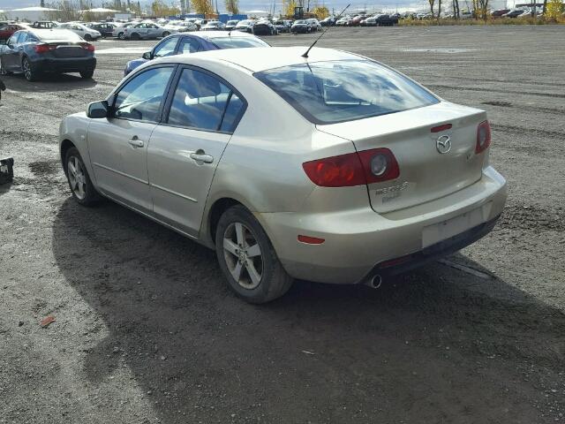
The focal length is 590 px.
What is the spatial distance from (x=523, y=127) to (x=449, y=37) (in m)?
32.1

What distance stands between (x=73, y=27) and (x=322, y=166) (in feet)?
194

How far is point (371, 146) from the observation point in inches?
129

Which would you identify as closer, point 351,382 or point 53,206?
point 351,382

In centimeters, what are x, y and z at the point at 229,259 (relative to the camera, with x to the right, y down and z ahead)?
(-37, 33, 404)

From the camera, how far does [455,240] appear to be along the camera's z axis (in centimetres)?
363

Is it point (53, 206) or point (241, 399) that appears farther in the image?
point (53, 206)

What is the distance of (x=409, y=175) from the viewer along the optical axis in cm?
338

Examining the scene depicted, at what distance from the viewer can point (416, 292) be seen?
395 cm

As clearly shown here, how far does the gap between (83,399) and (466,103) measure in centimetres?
979

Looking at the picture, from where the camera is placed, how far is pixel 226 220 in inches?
153

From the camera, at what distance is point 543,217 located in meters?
5.20

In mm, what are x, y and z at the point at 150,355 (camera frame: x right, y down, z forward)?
(-764, 830, 3391)

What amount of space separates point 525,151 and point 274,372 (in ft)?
18.5

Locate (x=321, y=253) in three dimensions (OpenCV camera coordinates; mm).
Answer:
(222, 232, 3309)

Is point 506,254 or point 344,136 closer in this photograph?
point 344,136

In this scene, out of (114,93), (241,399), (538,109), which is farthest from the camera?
(538,109)

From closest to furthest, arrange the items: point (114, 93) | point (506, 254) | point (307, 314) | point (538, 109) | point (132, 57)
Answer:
point (307, 314)
point (506, 254)
point (114, 93)
point (538, 109)
point (132, 57)

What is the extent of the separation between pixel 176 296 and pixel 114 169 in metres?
1.55

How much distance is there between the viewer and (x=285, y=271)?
143 inches

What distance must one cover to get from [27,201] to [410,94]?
4303 millimetres

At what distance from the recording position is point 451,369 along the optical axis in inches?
123

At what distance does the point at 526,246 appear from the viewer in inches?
181
